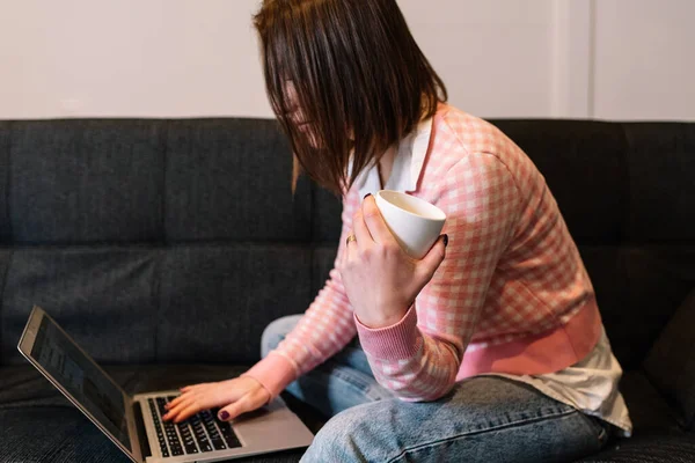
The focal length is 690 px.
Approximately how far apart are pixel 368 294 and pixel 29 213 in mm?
1027

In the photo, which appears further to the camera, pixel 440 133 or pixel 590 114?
pixel 590 114

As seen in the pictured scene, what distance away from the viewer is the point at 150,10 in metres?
1.72

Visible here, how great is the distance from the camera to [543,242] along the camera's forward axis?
98cm

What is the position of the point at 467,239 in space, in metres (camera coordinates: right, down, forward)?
(0.15, 0.01, 0.87)

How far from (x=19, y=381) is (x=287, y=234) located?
0.62 m

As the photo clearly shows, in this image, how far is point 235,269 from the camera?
151cm

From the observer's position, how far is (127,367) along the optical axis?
149 cm

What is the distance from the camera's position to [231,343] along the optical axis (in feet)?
4.94

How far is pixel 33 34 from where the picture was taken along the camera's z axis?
172 cm

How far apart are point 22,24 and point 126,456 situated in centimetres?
120

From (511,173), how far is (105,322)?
39.2 inches

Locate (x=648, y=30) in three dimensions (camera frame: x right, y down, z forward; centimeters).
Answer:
(79, -53, 180)

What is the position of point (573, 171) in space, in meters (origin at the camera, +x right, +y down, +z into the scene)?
(0.49, -0.13, 1.50)

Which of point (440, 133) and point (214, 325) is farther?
point (214, 325)

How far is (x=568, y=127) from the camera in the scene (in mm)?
1524

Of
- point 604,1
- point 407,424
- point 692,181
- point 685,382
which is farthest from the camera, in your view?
point 604,1

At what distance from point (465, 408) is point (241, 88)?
1.13 meters

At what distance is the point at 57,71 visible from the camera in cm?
174

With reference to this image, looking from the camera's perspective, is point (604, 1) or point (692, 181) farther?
point (604, 1)

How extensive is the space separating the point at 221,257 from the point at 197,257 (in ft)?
0.18

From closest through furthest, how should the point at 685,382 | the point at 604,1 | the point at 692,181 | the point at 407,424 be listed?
the point at 407,424, the point at 685,382, the point at 692,181, the point at 604,1

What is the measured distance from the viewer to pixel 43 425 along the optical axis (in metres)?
1.15
